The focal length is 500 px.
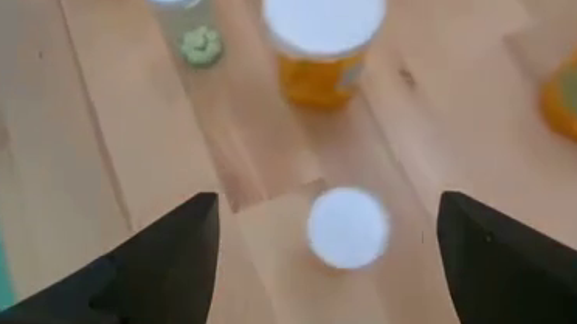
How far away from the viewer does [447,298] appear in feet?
0.692

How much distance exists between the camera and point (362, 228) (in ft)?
0.553

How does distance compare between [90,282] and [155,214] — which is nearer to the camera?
[90,282]

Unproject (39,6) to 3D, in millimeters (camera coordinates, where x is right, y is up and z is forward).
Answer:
(-134, 83, 259)

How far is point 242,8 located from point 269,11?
0.267 ft

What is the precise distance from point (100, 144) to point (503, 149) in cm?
18.7

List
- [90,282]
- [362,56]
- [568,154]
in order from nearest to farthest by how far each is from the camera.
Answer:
[90,282]
[362,56]
[568,154]

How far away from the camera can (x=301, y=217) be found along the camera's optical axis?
0.223 meters

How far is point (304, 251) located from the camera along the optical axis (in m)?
0.219

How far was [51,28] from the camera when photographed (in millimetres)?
256

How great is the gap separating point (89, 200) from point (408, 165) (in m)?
0.146

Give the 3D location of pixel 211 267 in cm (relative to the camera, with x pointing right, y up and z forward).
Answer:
(-1.5, -2.0, 9.7)

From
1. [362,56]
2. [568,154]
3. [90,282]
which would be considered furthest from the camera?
[568,154]

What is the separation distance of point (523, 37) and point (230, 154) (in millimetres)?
153

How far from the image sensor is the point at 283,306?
21.3cm

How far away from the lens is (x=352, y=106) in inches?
9.28

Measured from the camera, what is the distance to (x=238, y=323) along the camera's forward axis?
21.2 cm

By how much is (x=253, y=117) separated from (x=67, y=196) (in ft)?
0.307

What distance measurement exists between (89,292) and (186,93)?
186 mm

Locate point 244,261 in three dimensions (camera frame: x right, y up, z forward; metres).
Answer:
(-0.019, -0.042, 0.218)

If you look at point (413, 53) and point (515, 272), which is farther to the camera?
point (413, 53)

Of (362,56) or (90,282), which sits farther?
(362,56)

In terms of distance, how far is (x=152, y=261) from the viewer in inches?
2.87
